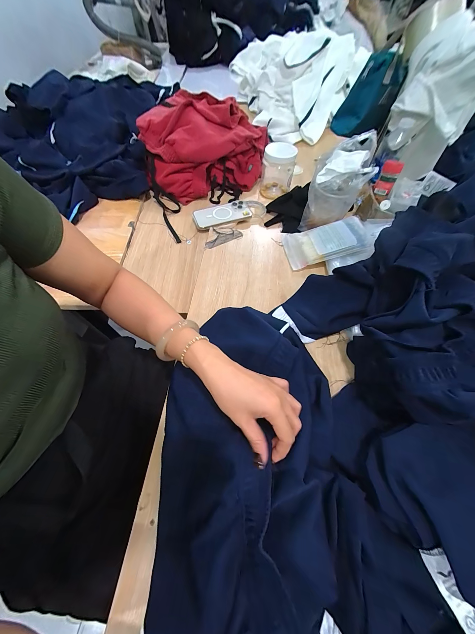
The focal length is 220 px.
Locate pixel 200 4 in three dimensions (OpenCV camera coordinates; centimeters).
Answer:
(-18.8, -158.6, 106.5)

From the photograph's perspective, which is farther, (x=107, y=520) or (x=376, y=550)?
(x=107, y=520)

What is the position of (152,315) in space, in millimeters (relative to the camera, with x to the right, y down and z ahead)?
(-118, -3, 303)

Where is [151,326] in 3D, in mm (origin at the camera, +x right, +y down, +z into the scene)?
(-120, 12, 303)

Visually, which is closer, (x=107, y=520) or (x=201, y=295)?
(x=107, y=520)

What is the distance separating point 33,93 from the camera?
2.381 feet

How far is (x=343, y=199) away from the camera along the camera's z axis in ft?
1.627

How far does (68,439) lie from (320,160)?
677 mm

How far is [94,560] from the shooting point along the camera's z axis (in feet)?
0.960

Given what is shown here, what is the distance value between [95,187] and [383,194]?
2.617 feet

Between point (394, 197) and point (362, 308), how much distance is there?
0.336 m

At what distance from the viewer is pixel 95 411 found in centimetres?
31.7

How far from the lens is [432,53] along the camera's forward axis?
0.475m

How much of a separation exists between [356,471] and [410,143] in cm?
76.3

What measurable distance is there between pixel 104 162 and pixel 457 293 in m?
0.877

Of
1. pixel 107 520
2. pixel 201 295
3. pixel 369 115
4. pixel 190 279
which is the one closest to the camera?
pixel 107 520

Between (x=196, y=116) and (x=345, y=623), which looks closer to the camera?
(x=345, y=623)

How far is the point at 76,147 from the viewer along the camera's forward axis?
2.143 feet

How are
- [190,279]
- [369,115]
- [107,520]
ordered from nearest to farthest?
[107,520] < [190,279] < [369,115]

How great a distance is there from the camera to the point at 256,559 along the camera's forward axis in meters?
0.241

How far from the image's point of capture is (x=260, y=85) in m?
0.966

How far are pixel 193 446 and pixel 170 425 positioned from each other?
1.96 inches

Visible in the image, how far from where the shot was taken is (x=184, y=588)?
0.802 feet
